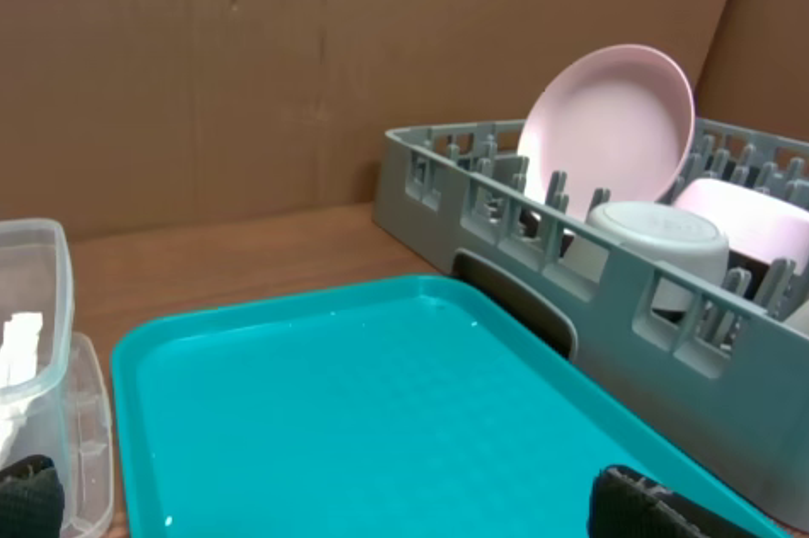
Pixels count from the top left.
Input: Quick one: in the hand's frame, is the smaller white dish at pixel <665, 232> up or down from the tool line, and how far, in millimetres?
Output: down: 69 millimetres
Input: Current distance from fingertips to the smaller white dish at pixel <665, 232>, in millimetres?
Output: 411 millimetres
